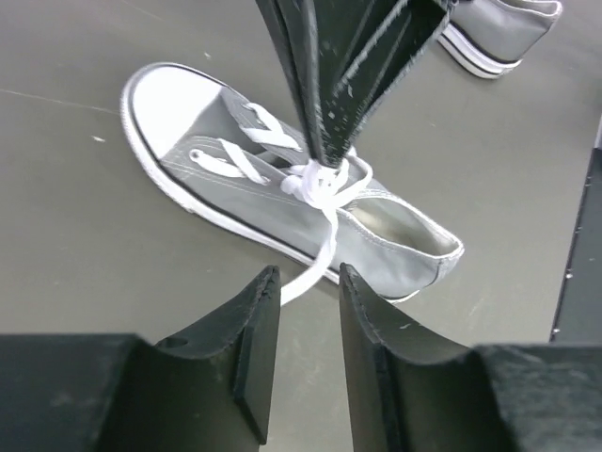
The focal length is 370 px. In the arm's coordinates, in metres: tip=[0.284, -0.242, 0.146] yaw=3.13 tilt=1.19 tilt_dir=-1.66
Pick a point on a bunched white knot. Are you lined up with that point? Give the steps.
Bunched white knot: at (315, 184)
Spot straight below the gripper: (277, 305)
Offset right in the image: about 0.012 m
Offset up in the image: about 0.061 m
Image right, in the arm's axes = (cos(yaw), sin(yaw)) = (cos(3.13), sin(3.13)) = (-1.000, 0.012)
Image up, in the arm's axes = (-sin(yaw), cos(yaw)) = (-0.012, -1.000)
Move = offset right * image right + offset up * image up = 0.012 * (-1.000, 0.012) + 0.061 * (-0.012, -1.000) = (-0.013, -0.061) m
Target = tip + move = (0.284, -0.242) + (-0.013, -0.061) = (0.271, -0.303) m
Distance to move = sqrt((-0.013)^2 + (-0.061)^2) = 0.062 m
Lined up (within 0.02 m)? 0.062 >= 0.02, so no
